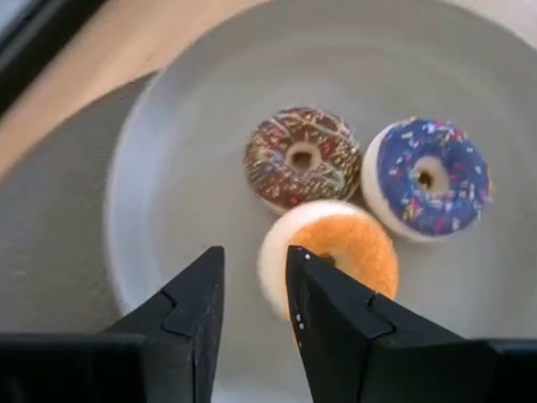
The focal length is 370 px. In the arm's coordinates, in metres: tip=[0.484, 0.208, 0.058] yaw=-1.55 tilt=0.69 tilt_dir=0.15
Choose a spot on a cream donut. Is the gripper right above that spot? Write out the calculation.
Cream donut: pixel (324, 225)
Spot straight below the gripper: (258, 277)
Error right in the image ≈ 0.023 m
Error up in the image ≈ 0.016 m
Image right, in the arm's axes = (cos(yaw), sin(yaw)) = (cos(-1.55), sin(-1.55)) = (0.021, -1.000)
Image up, in the arm's axes = (-sin(yaw), cos(yaw)) = (1.000, 0.021)
Move = error right · image right + error up · image up = 0.023 · (0.021, -1.000) + 0.016 · (1.000, 0.021) = (0.016, -0.023) m
Target = tip + move = (0.484, 0.208) + (0.016, -0.023) = (0.500, 0.185) m
Length of the move = √(0.016² + (-0.023)²) = 0.028 m
Lined up (within 0.02 m)? 0.028 ≥ 0.02, so no
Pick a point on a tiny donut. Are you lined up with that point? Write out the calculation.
Tiny donut: pixel (302, 153)
Spot straight below the gripper: (258, 277)
Error right in the image ≈ 0.019 m
Error up in the image ≈ 0.050 m
Image right, in the arm's axes = (cos(yaw), sin(yaw)) = (cos(-1.55), sin(-1.55)) = (0.021, -1.000)
Image up, in the arm's axes = (-sin(yaw), cos(yaw)) = (1.000, 0.021)
Move = error right · image right + error up · image up = 0.019 · (0.021, -1.000) + 0.050 · (1.000, 0.021) = (0.050, -0.018) m
Target = tip + move = (0.484, 0.208) + (0.050, -0.018) = (0.534, 0.190) m
Length of the move = √(0.050² + (-0.018)²) = 0.053 m
Lined up (within 0.02 m)? 0.053 ≥ 0.02, so no
